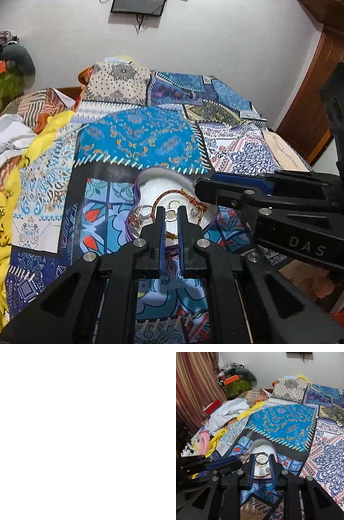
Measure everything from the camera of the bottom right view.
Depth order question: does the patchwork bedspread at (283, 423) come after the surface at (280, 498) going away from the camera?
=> yes
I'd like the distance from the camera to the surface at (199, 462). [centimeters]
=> 10.6cm
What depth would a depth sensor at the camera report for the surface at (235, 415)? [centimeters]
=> 65.1cm
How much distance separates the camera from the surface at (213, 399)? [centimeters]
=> 141.2cm
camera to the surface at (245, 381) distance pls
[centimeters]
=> 133.9cm
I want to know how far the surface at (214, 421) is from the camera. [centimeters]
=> 66.5cm
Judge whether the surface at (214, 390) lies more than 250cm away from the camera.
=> no
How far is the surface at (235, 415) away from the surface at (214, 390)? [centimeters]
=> 127.0cm
